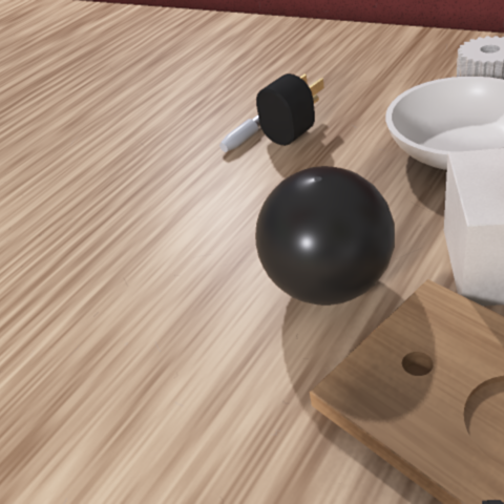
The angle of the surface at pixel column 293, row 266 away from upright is 14 degrees.
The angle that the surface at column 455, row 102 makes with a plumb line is 40 degrees.
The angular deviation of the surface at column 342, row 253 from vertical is 26 degrees.
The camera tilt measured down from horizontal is 41 degrees.
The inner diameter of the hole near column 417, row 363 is 1 cm.
